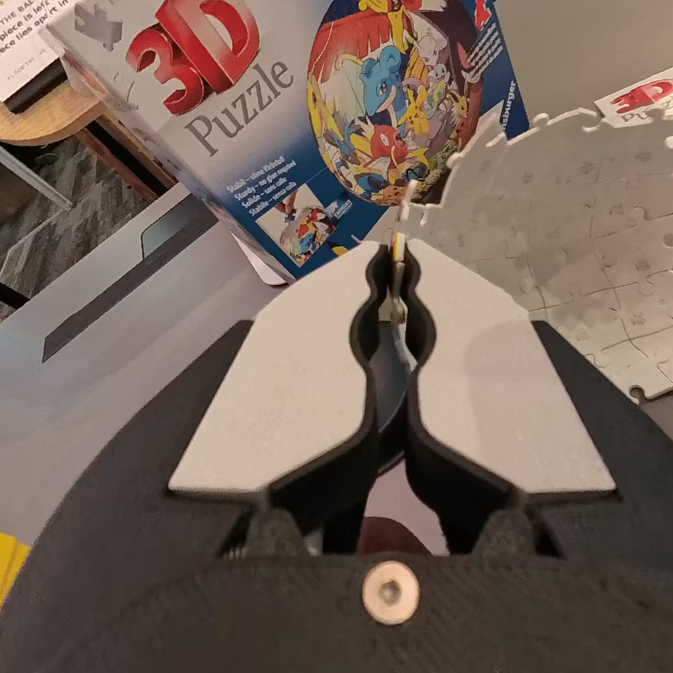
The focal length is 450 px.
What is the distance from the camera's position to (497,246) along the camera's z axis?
7.04 inches

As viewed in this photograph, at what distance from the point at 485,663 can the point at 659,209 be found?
0.177 m

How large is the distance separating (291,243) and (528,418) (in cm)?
18.2

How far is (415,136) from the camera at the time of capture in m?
0.241

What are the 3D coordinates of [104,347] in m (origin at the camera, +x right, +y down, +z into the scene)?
(-0.205, 0.003, 0.444)

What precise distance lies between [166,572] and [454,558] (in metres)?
0.034

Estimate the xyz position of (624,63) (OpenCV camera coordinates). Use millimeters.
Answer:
(199, -189, 264)

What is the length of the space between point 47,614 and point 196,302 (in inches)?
13.93

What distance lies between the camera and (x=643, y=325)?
16.8 centimetres

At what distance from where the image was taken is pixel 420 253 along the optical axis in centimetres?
11.2

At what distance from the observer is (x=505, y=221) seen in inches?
6.86

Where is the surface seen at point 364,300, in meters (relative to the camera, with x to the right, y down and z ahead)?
(0.007, -0.009, 0.099)

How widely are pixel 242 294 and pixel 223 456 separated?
302 millimetres

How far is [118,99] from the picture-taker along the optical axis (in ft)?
0.562

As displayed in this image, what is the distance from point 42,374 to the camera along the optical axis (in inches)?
18.97

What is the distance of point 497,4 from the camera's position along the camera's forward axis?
0.409 meters

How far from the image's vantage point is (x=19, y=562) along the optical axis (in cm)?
25.0
